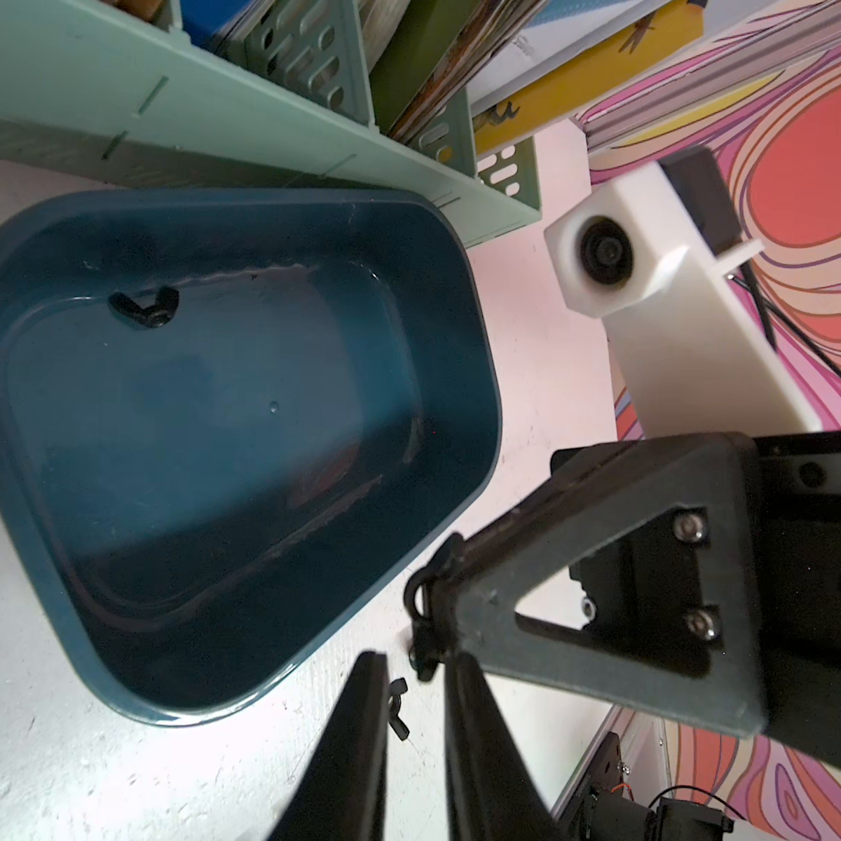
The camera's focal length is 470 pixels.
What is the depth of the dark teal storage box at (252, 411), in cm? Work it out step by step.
Physical size ≈ 23.8 cm
Edge pixels: (0, 512), (482, 321)
Apparent size = sqrt((482 - 0)^2 + (512 - 321)^2) = 518 px
Depth = focal length * physical size / apparent size = 470 * 23.8 / 518 = 21.6 cm
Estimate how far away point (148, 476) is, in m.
0.198
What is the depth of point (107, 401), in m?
0.189
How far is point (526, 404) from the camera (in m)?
0.462
